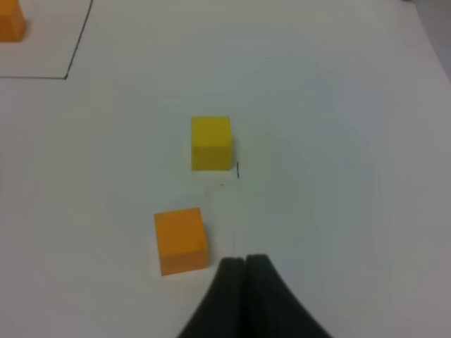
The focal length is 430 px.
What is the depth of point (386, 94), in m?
0.55
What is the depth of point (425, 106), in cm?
53.9
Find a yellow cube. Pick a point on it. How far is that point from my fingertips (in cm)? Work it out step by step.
Where the fingertips would meet: pixel (235, 276), depth ~ 12.0 cm
Yellow cube: pixel (212, 147), depth ~ 42.2 cm
Ahead = object depth - fingertip depth = 42.2 - 12.0 = 30.2 cm
Right of the fingertips ~ -1.7 cm
Down from the fingertips ~ -5.2 cm
Distance = sqrt(ahead**2 + right**2 + down**2) = sqrt(30.2**2 + (-1.7)**2 + (-5.2)**2) = 30.7 cm
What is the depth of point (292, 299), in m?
0.09
